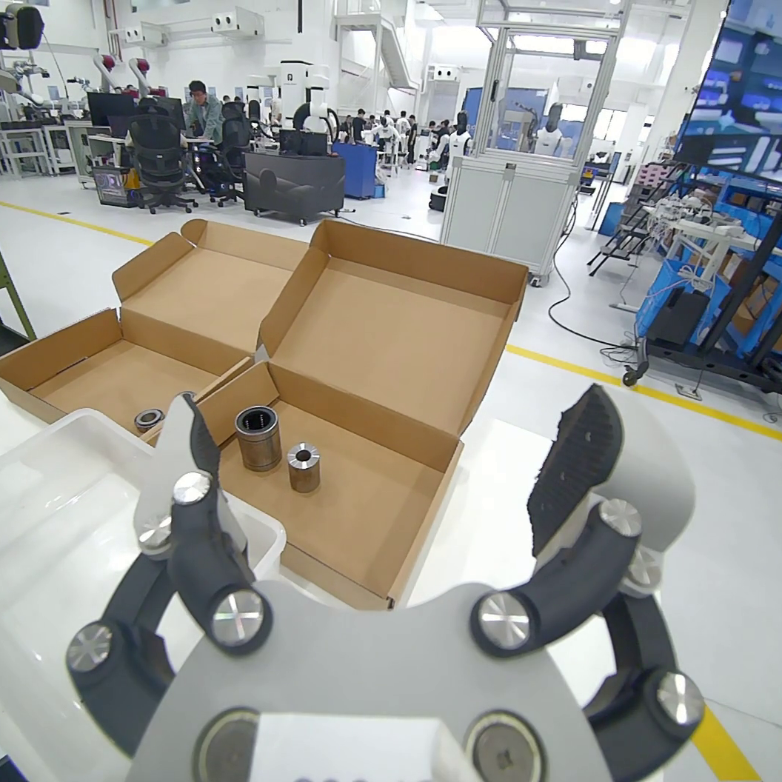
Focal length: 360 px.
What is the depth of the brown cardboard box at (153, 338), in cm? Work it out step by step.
True size ≈ 47.8 cm
Edges: (43, 419), (290, 240)
Apparent size = √((290 - 43)² + (419 - 240)²) = 305 px
Distance = focal length · true size / apparent size = 360 · 47.8 / 305 = 56.4 cm
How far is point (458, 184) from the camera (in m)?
2.329
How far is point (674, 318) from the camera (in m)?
2.346
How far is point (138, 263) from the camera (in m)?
0.638
